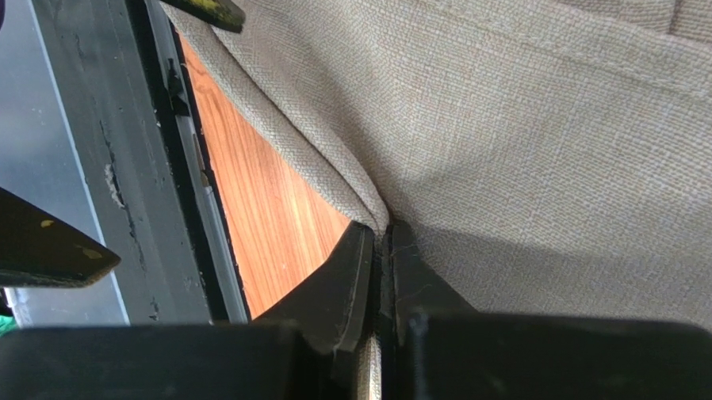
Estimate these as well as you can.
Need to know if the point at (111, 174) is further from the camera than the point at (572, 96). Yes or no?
Yes
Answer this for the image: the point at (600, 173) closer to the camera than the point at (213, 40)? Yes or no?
Yes
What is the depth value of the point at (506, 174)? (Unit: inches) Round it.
In camera coordinates, the point at (506, 174) has a depth of 5 in.
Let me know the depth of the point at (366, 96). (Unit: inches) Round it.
Seen from the camera, the point at (366, 96) lies at a depth of 6 in.
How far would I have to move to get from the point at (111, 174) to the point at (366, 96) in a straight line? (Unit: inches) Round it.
Taking depth into account, the point at (111, 174) and the point at (366, 96) are 9 in apart.
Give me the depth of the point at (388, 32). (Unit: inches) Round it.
The z-distance from the camera to the point at (388, 32) is 5 in.
